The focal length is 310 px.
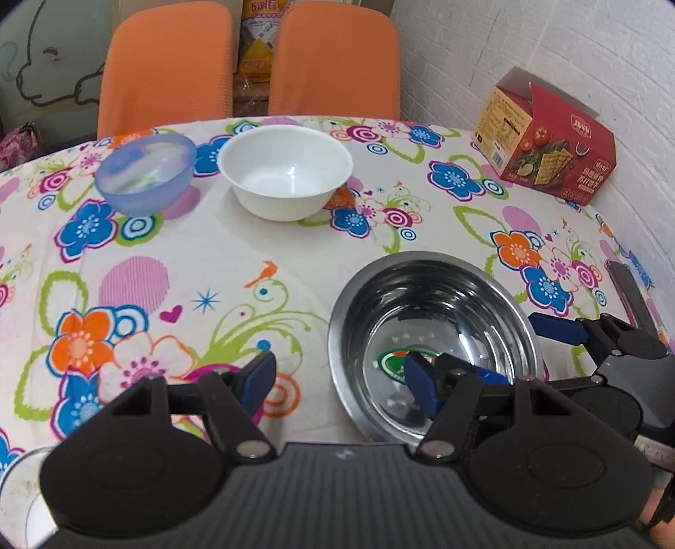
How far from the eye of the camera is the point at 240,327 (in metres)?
0.203

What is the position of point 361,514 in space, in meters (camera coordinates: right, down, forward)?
(0.002, 0.040, 0.043)

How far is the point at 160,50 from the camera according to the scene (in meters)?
0.498

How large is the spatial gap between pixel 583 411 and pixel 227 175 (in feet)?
0.820

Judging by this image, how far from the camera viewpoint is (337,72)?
71.1 centimetres

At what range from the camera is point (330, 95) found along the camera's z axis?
746 millimetres

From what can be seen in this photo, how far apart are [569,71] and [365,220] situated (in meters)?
0.585

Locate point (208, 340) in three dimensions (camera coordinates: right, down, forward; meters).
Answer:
(-0.093, 0.039, 0.192)

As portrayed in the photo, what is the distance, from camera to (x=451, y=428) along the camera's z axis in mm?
68

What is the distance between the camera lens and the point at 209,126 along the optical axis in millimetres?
342

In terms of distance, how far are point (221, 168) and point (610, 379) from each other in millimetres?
298

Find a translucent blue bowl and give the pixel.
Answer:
(146, 172)

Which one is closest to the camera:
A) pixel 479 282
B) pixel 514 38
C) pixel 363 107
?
pixel 479 282

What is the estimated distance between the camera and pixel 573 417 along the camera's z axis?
0.199 ft

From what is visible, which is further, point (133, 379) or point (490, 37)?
point (490, 37)

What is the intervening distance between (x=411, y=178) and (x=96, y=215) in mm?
348

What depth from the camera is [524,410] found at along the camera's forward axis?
0.230 ft

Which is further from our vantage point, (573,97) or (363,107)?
(363,107)

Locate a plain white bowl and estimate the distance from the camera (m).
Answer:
(286, 171), 0.302 m
